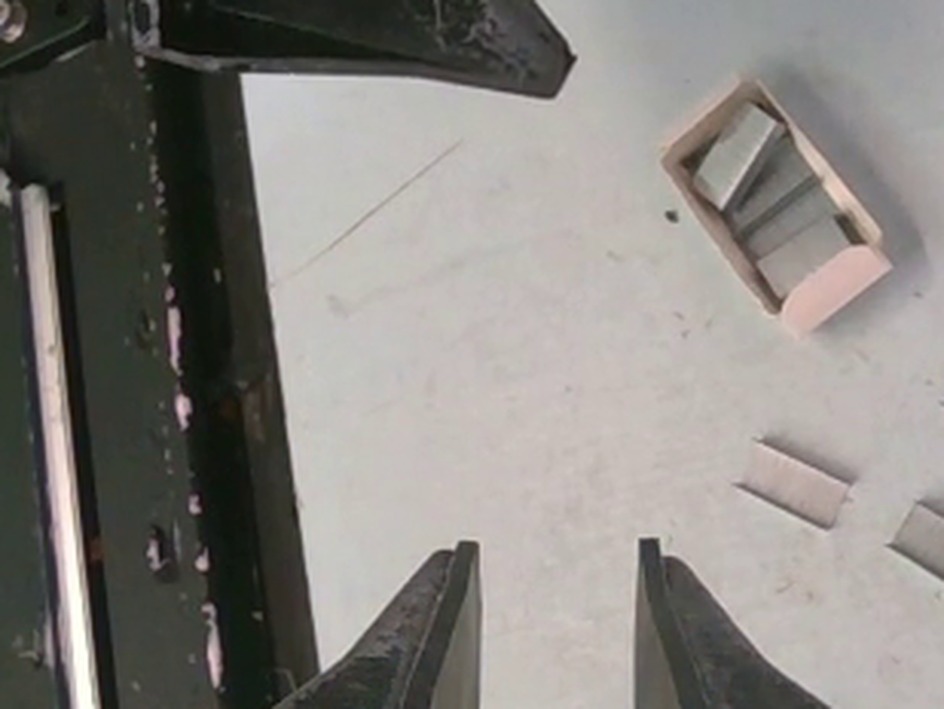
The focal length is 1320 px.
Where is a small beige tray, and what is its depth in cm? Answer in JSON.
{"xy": [856, 264], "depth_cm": 31.7}
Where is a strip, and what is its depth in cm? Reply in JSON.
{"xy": [939, 545], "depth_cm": 31.4}
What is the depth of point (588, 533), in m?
0.35
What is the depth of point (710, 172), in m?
0.34
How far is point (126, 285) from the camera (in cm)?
42.6
